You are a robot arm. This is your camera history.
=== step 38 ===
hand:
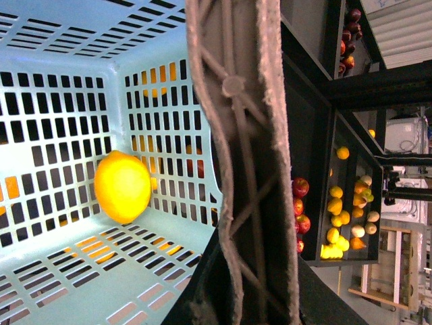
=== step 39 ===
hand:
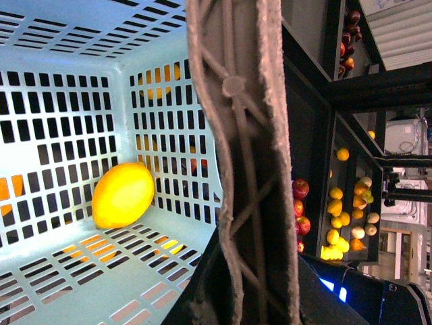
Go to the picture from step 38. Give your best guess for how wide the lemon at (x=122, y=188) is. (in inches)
3.0 inches

